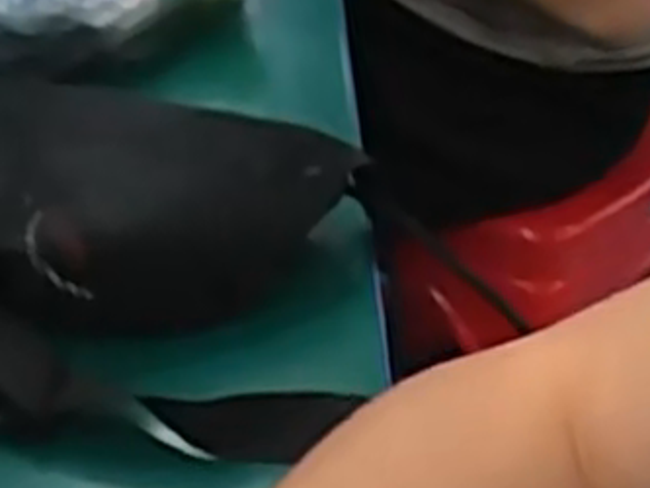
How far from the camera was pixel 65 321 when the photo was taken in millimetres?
503

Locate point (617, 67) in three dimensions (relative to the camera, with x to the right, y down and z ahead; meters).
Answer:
(0.211, -0.128, 1.005)

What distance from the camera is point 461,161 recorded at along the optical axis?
997 mm

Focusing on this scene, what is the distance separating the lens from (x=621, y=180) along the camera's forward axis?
42.29 inches

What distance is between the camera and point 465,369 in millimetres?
409

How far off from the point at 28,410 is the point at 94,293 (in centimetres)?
5.1

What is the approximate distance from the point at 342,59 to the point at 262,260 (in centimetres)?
24.0

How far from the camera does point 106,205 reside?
1.674 feet

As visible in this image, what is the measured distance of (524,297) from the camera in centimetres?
105.0

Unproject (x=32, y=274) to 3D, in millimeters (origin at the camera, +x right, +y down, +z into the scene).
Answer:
(-103, 11, 491)

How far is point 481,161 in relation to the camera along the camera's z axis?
100.3 centimetres

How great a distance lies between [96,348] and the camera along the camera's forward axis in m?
0.508

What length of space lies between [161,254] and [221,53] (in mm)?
226

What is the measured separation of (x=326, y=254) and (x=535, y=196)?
0.497 meters

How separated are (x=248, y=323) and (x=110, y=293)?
5.8cm

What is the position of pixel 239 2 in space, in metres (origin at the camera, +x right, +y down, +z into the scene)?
(-0.046, -0.129, 0.742)

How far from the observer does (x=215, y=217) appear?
0.541 meters
